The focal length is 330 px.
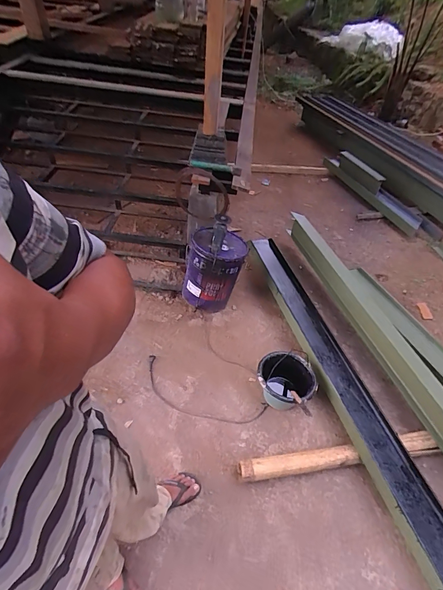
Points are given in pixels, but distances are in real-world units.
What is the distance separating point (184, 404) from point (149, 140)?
1864 millimetres

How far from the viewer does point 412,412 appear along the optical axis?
143.5 cm

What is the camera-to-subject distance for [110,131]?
245.8cm

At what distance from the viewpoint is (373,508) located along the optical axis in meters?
1.210

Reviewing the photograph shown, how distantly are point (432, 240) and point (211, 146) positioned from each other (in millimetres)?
1838

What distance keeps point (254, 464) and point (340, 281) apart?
1.138 meters

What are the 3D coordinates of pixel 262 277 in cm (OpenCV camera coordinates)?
(24.4, -10.6, 195.6)

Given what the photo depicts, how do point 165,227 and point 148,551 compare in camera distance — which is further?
point 165,227

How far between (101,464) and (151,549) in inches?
30.93

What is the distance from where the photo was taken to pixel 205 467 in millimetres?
1265

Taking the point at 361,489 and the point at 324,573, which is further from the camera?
the point at 361,489

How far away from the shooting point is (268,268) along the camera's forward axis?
1964 millimetres

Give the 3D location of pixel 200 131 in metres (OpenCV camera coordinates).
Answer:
(-0.097, -0.761, 1.539)

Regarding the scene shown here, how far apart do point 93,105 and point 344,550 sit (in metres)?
2.970

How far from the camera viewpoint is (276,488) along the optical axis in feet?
4.074

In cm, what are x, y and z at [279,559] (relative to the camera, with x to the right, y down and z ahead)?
(19.0, 86.8, 108.5)

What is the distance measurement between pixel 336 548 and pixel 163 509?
1.991ft

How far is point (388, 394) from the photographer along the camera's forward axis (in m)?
1.508

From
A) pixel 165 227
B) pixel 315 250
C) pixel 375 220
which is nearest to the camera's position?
pixel 315 250

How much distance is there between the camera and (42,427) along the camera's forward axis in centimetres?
28.7

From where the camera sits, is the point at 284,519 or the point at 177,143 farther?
the point at 177,143

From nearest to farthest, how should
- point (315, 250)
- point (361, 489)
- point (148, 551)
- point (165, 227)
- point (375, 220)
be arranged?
1. point (148, 551)
2. point (361, 489)
3. point (315, 250)
4. point (165, 227)
5. point (375, 220)

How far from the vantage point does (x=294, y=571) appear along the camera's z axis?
1.065 metres
